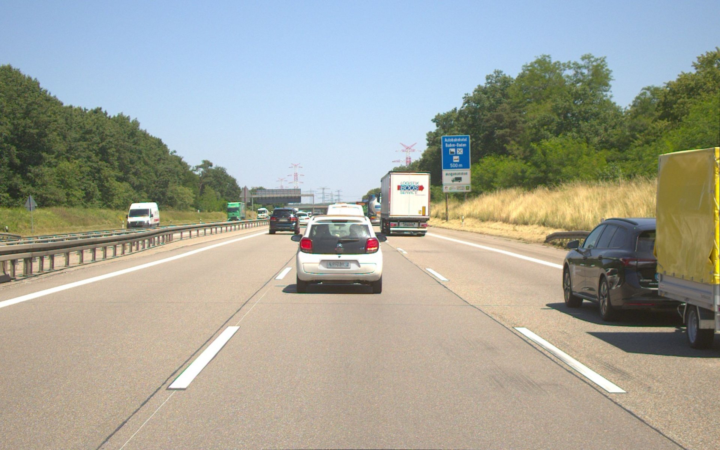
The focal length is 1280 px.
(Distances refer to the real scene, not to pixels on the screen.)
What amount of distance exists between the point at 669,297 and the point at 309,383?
20.8ft

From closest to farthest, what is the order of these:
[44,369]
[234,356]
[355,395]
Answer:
[355,395] < [44,369] < [234,356]

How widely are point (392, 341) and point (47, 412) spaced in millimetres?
6242

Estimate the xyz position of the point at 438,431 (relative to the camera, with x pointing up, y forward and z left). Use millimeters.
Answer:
(-1478, 9080, -570)

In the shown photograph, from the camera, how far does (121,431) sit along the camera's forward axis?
883 cm

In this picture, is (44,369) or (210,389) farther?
(44,369)

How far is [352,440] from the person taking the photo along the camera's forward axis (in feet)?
28.4

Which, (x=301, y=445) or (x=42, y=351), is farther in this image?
(x=42, y=351)

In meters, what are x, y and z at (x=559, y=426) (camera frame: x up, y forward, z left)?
(-1.50, 9.41, -1.48)

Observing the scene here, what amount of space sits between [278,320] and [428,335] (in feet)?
9.63

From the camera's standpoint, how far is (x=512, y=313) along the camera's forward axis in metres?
19.6

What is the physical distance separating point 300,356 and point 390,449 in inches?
211

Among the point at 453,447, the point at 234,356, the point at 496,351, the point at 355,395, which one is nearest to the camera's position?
the point at 453,447

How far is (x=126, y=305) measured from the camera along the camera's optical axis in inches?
793

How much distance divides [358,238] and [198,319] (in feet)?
16.5

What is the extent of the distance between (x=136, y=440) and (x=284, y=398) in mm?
2083

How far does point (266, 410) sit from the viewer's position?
32.4ft

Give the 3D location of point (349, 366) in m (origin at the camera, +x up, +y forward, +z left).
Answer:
(-1.45, 12.80, 0.08)

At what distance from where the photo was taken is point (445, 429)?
920 cm

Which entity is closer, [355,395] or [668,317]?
[355,395]

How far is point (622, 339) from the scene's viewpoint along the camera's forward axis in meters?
16.0

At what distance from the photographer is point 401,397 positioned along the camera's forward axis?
1071 centimetres

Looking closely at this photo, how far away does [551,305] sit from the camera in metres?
21.8
